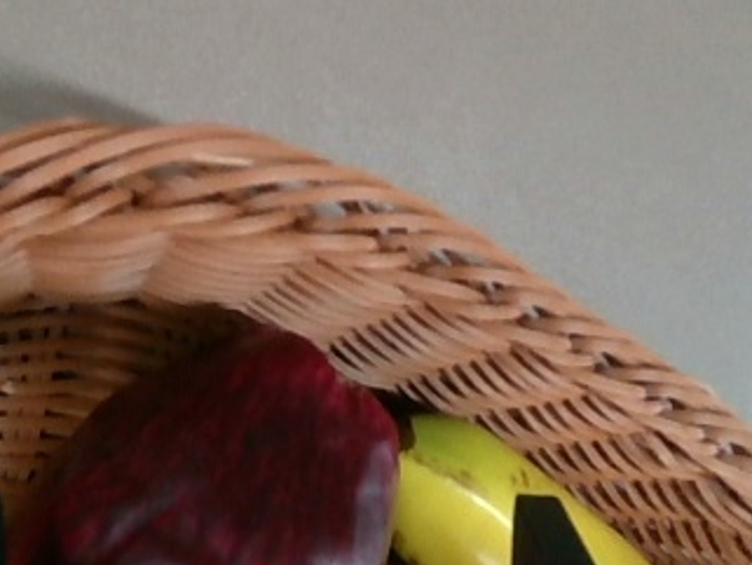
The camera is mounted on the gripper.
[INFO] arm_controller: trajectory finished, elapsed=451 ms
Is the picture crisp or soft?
The picture is rather soft and slightly blurry.
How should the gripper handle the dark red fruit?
Grip it gently to avoid bruising
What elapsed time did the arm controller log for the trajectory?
The log gives an elapsed time of 451 ms.
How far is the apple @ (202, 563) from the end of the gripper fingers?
About 1.3 centimeters
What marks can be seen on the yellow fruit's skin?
Small brownish marks
